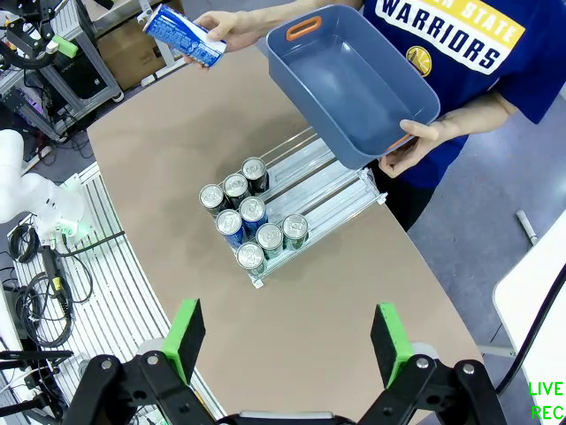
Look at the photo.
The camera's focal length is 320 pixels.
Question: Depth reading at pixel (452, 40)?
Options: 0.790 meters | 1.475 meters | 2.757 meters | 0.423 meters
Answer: 0.423 meters

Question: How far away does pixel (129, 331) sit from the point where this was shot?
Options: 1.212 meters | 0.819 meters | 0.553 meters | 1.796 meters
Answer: 0.819 meters

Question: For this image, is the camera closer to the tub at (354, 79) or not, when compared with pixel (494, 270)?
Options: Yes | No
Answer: Yes

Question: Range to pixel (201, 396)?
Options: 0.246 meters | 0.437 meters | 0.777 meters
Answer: 0.777 meters

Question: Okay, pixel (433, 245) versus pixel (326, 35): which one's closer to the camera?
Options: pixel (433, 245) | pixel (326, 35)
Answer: pixel (326, 35)

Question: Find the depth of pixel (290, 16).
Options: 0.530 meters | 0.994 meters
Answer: 0.530 meters

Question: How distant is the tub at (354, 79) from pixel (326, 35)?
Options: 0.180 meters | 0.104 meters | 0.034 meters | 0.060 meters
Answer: 0.104 meters

